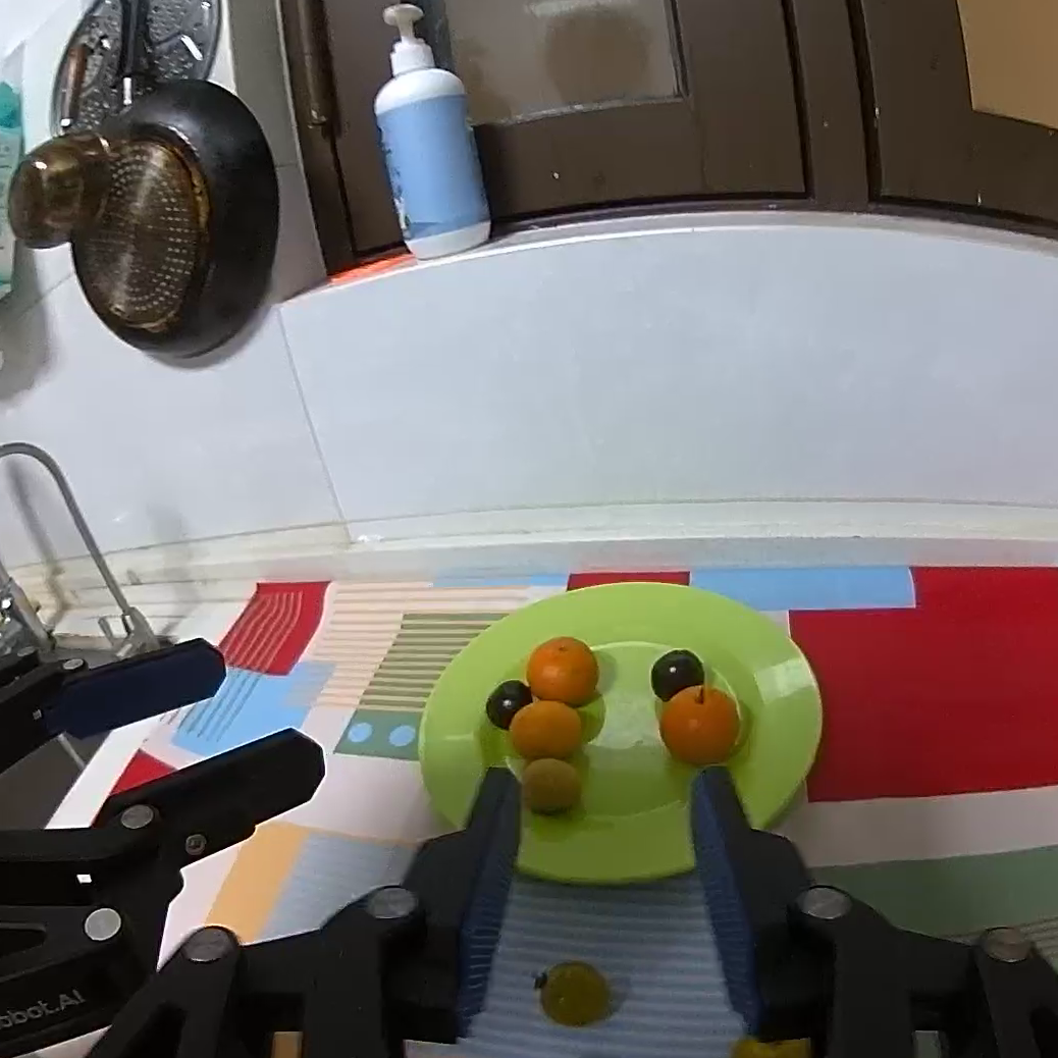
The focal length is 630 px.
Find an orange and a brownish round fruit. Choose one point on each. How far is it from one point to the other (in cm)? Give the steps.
Orange: at (559, 667), depth ~ 34.4 cm
Brownish round fruit: at (547, 726), depth ~ 31.5 cm
Gap in the image plane ~ 2.8 cm
Depth gap = 34.4 - 31.5 = 2.9 cm
Total distance = sqrt(gap in the image plane**2 + depth gap**2) = sqrt(2.8**2 + 2.9**2) = 4.0 cm
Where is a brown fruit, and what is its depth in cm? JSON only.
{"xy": [553, 786], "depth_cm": 29.1}
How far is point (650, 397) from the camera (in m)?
0.381
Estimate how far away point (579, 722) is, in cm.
32.5
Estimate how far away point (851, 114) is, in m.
0.291
